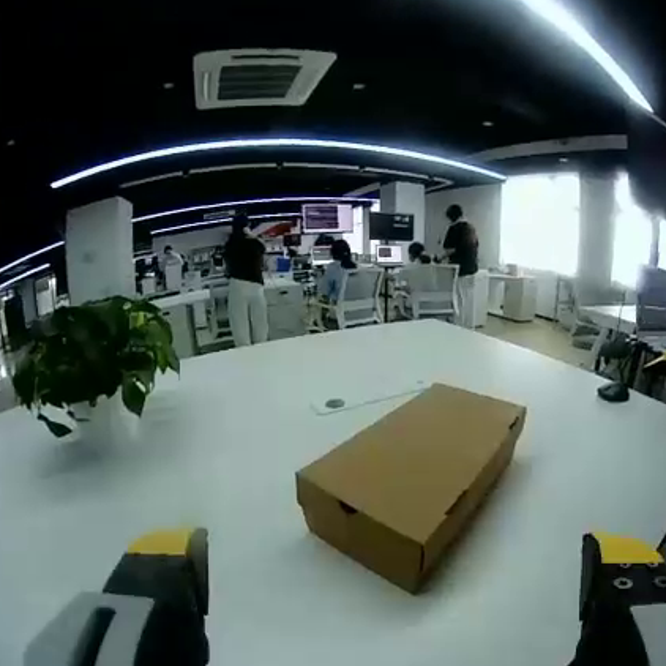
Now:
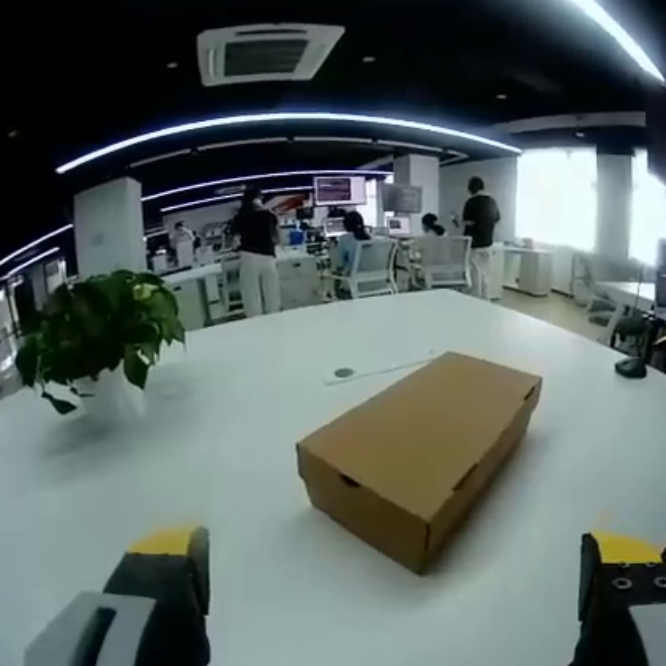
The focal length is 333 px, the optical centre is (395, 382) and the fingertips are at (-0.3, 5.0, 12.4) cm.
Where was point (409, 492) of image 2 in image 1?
[404, 518]
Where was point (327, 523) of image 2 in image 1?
[324, 547]
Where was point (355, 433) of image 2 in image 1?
[351, 463]
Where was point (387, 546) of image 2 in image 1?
[382, 568]
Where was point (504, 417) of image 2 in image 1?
[490, 446]
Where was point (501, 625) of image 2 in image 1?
[494, 638]
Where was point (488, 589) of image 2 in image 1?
[480, 605]
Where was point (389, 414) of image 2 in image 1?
[381, 444]
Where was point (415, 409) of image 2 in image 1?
[407, 440]
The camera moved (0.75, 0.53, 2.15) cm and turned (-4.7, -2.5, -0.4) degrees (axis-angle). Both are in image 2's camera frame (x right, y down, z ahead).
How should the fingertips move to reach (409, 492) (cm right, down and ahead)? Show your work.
Match in image 1: (404, 518)
Lens distortion: small
Corrected for the turn = (404, 518) rotated by (4.7, 2.5, 0.4) degrees = (417, 487)
Disparity in x = 417 - 409 = 8 px, too small to triangulate
Estimated depth ~ 25.7 cm
Right of the camera ~ 1.1 cm
Down from the camera ~ 8.9 cm
From the fingertips = (right, down, depth) - fingertips = (1.1, 8.9, 25.7) - (-0.3, 5.0, 12.4) = (1.4, 3.9, 13.3) cm
Between the fingers? no
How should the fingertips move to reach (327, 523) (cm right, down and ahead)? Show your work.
Match in image 1: (324, 547)
Lens distortion: too large to triangulate
Estimated depth ~ 33.4 cm
Right of the camera ~ -7.4 cm
Down from the camera ~ 15.3 cm
From the fingertips = (right, down, depth) - fingertips = (-7.4, 15.3, 33.4) - (-0.3, 5.0, 12.4) = (-7.1, 10.3, 21.0) cm
Between the fingers? no
